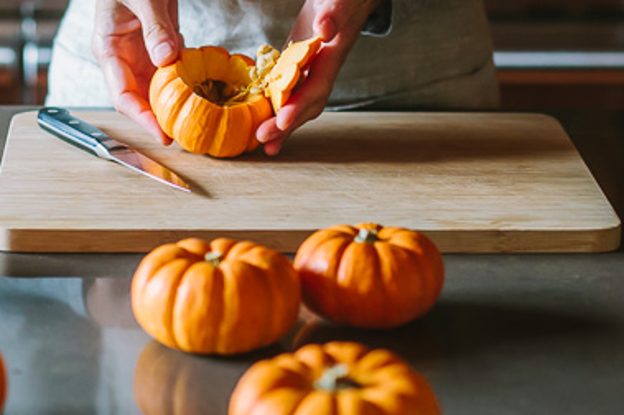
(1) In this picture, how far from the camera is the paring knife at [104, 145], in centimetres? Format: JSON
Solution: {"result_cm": 153.0}
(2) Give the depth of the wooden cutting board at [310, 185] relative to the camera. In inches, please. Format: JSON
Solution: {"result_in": 58.9}
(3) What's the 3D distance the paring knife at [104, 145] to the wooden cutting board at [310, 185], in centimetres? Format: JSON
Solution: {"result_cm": 17.0}
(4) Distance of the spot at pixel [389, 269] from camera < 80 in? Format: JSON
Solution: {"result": true}
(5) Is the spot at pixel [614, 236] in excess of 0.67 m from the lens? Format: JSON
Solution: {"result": true}
